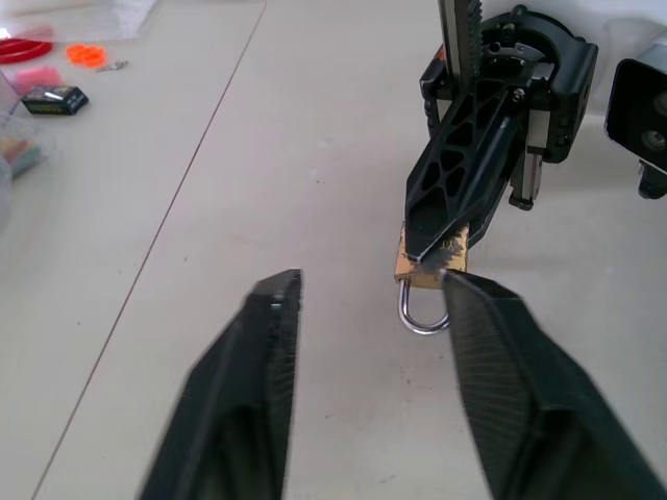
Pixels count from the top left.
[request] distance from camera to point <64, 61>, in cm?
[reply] 45 cm
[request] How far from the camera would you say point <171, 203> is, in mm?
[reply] 299 mm
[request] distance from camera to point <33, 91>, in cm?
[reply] 38 cm
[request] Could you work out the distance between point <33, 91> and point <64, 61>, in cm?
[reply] 9 cm
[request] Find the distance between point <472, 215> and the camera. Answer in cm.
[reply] 14 cm
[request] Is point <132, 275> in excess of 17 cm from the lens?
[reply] yep
